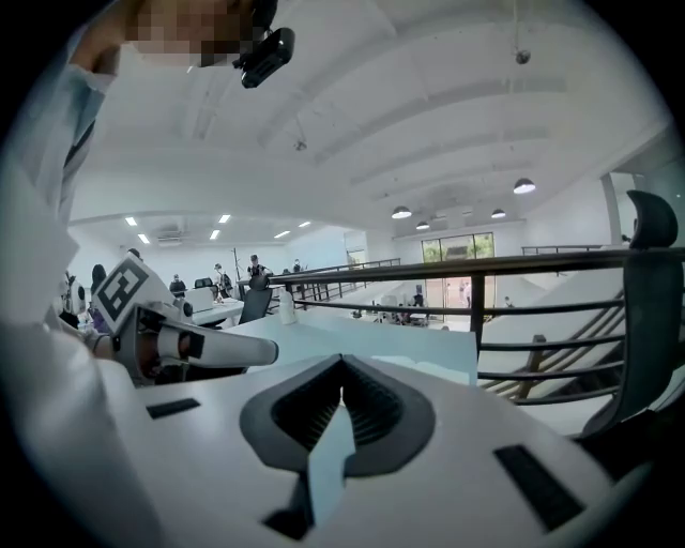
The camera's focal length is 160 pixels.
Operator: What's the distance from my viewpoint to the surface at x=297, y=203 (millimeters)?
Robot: 3216
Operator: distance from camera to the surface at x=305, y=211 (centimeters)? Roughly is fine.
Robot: 339
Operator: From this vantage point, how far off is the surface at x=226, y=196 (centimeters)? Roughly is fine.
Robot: 215
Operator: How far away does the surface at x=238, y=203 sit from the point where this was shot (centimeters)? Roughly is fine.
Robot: 232
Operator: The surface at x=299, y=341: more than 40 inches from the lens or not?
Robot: no
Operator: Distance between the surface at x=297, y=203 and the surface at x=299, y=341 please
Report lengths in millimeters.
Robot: 3249
